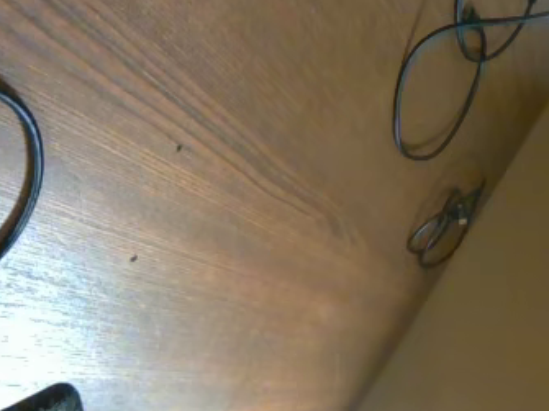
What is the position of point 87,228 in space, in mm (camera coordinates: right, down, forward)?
(-109, 14, 333)

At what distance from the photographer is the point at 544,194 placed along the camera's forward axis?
0.862 metres

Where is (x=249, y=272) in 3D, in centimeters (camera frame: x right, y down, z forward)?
(-2.0, 5.9, 47.5)

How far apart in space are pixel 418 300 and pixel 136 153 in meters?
0.647

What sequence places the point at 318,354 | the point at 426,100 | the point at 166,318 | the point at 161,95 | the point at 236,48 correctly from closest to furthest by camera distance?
1. the point at 161,95
2. the point at 236,48
3. the point at 166,318
4. the point at 426,100
5. the point at 318,354

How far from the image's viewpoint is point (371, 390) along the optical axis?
903 mm

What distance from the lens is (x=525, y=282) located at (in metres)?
0.831

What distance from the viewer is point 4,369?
337 mm

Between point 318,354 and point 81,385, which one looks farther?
point 318,354

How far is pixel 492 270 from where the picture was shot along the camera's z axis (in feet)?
2.838

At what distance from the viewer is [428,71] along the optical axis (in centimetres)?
53.4

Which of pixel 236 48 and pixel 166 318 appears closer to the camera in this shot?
pixel 236 48

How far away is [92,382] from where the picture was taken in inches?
15.66

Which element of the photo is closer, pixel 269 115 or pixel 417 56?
pixel 269 115

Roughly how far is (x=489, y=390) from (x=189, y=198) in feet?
2.160

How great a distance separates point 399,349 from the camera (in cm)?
90.2

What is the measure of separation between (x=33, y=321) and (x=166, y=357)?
13.4 centimetres

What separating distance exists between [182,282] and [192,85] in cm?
15.4

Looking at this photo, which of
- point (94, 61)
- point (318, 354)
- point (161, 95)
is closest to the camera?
point (94, 61)

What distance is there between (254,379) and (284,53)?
35.4 cm

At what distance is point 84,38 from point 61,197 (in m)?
0.087

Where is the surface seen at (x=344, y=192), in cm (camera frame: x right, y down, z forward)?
(7.1, -1.3, 52.8)

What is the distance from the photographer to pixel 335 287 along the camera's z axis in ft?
2.001
